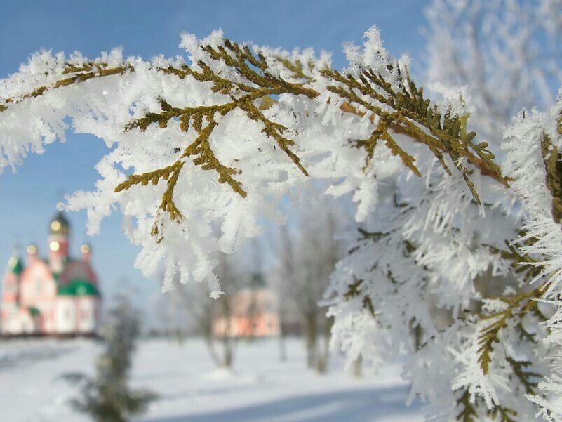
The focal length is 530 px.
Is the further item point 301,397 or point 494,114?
point 301,397

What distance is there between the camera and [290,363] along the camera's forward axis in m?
32.5

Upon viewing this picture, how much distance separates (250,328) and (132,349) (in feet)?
88.4

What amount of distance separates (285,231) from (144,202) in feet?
86.9

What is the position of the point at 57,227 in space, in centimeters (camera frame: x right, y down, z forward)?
(-2411, 180, 5641)

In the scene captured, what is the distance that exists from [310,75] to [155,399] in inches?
432

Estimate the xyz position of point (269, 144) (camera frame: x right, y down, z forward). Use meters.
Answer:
(-0.02, -0.12, 0.94)

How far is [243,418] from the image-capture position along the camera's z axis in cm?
1471

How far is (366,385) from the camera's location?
20.5m

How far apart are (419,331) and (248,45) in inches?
45.4

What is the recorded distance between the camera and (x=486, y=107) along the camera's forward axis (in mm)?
8131

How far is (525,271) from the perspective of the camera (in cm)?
125

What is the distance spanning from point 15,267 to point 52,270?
633 cm

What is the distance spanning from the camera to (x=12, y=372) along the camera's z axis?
27.8 metres

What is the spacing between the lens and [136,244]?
874 millimetres

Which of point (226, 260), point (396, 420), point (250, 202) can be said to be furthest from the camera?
point (226, 260)

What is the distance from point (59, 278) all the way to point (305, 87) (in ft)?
204

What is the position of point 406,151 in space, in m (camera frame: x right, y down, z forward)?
(0.25, -0.12, 1.05)

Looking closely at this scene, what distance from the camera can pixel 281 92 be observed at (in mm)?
960

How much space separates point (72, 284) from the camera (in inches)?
2275

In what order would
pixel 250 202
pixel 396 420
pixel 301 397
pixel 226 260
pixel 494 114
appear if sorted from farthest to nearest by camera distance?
1. pixel 226 260
2. pixel 301 397
3. pixel 396 420
4. pixel 494 114
5. pixel 250 202

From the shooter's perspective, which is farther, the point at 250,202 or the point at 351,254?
the point at 351,254

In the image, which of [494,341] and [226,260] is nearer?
[494,341]
